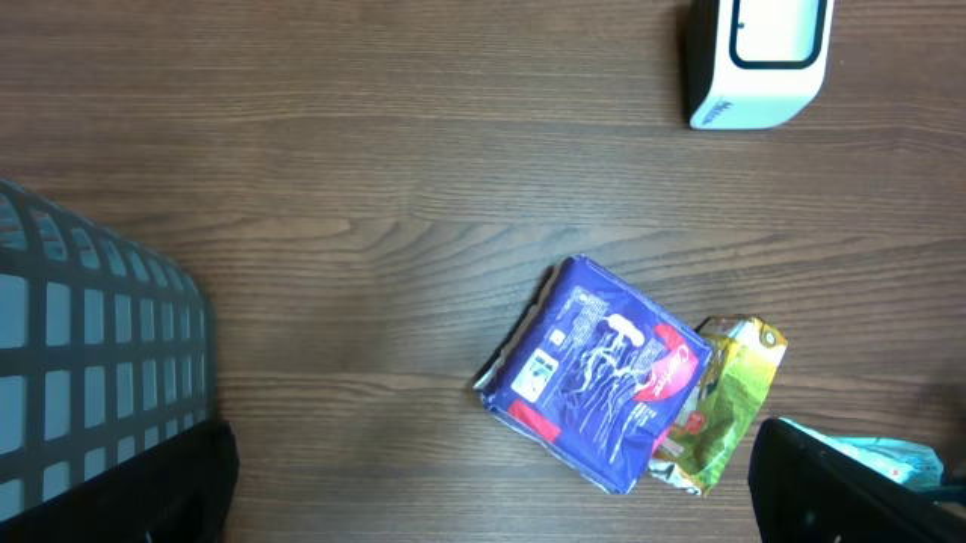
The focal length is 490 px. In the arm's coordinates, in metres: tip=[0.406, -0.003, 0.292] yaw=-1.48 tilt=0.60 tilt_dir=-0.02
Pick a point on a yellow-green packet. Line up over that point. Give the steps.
Yellow-green packet: at (692, 454)
Spot straight below the gripper: (453, 366)
Gap right in the picture ≈ 0.167 m
Gap up in the picture ≈ -0.058 m
Picture right, in the arm's axes = (cos(yaw), sin(yaw)) = (cos(-1.48), sin(-1.48)) = (0.091, -0.996)
Picture up, in the arm's axes = (-sin(yaw), cos(yaw)) = (0.996, 0.091)
Move = gap right * picture right + gap up * picture up = 0.167 * (0.091, -0.996) + (-0.058) * (0.996, 0.091) = (-0.043, -0.172) m
Target = tip + move = (0.406, -0.003) + (-0.043, -0.172) = (0.363, -0.175) m
Distance to move = sqrt((-0.043)^2 + (-0.172)^2) = 0.177 m
Lined up already (within 0.02 m)? 0.177 >= 0.02, so no
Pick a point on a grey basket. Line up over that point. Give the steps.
Grey basket: at (106, 309)
Spot straight below the gripper: (453, 366)
Gap right in the picture ≈ -0.169 m
Gap up in the picture ≈ 0.032 m
Picture right, in the arm's axes = (cos(yaw), sin(yaw)) = (cos(-1.48), sin(-1.48)) = (0.091, -0.996)
Picture up, in the arm's axes = (-sin(yaw), cos(yaw)) = (0.996, 0.091)
Move = gap right * picture right + gap up * picture up = -0.169 * (0.091, -0.996) + 0.032 * (0.996, 0.091) = (0.016, 0.171) m
Target = tip + move = (0.406, -0.003) + (0.016, 0.171) = (0.422, 0.168) m
Distance to move = sqrt(0.016^2 + 0.171^2) = 0.172 m
Lined up already (within 0.02 m)? 0.172 >= 0.02, so no
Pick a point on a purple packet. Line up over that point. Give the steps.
Purple packet: at (584, 385)
Spot straight below the gripper: (453, 366)
Gap right in the picture ≈ 0.089 m
Gap up in the picture ≈ -0.009 m
Picture right, in the arm's axes = (cos(yaw), sin(yaw)) = (cos(-1.48), sin(-1.48)) = (0.091, -0.996)
Picture up, in the arm's axes = (-sin(yaw), cos(yaw)) = (0.996, 0.091)
Move = gap right * picture right + gap up * picture up = 0.089 * (0.091, -0.996) + (-0.009) * (0.996, 0.091) = (-0.001, -0.089) m
Target = tip + move = (0.406, -0.003) + (-0.001, -0.089) = (0.405, -0.092) m
Distance to move = sqrt((-0.001)^2 + (-0.089)^2) = 0.089 m
Lined up already (within 0.02 m)? 0.089 >= 0.02, so no
